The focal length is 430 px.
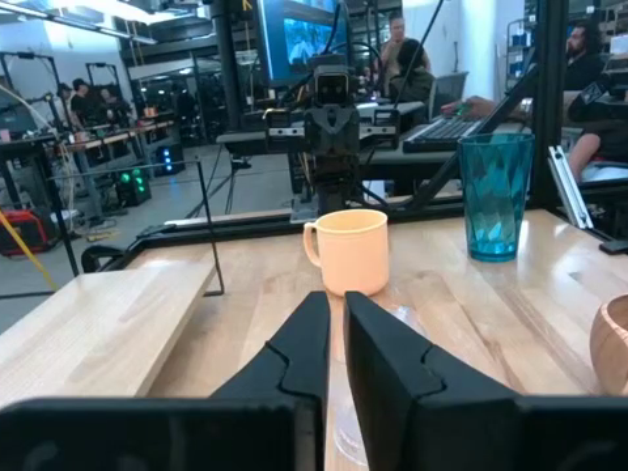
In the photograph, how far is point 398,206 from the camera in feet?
2.532

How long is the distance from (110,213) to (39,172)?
0.815 meters

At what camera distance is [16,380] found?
34.1 cm

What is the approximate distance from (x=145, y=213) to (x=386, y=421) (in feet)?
15.133

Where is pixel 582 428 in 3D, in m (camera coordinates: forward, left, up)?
(0.036, -0.023, -0.016)

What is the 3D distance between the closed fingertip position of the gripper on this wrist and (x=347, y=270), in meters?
0.381

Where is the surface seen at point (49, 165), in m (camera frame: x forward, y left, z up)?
(4.005, 2.583, 0.682)

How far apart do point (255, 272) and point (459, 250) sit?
0.294m

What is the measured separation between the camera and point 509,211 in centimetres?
53.8

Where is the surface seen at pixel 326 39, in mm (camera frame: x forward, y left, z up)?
(1374, -38, 632)

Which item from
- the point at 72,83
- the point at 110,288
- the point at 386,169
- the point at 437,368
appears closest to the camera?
the point at 437,368

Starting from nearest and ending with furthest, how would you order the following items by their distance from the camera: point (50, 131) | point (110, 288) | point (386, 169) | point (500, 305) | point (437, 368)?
point (437, 368)
point (500, 305)
point (110, 288)
point (386, 169)
point (50, 131)

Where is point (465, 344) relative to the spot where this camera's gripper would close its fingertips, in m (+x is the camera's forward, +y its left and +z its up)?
(0.290, -0.135, -0.082)

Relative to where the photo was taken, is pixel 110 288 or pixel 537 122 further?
pixel 537 122

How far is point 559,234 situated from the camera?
62.4cm

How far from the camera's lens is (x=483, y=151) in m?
0.518

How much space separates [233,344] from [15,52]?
5240mm

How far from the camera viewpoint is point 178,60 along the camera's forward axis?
4.778 m

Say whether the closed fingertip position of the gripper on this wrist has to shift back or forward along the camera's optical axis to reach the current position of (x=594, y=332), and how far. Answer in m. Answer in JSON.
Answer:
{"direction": "forward", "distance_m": 0.208}

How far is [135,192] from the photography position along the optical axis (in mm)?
4757

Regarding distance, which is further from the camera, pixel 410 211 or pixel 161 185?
pixel 161 185

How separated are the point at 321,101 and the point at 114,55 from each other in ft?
17.035

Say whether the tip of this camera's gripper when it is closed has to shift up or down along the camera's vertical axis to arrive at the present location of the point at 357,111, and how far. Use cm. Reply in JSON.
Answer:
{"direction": "up", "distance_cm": 17.9}

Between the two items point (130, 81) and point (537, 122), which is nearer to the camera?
point (537, 122)

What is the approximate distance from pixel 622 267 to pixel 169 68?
512.1cm

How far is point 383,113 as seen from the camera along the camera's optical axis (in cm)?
57.2

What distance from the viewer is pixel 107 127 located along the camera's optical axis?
463.8 centimetres
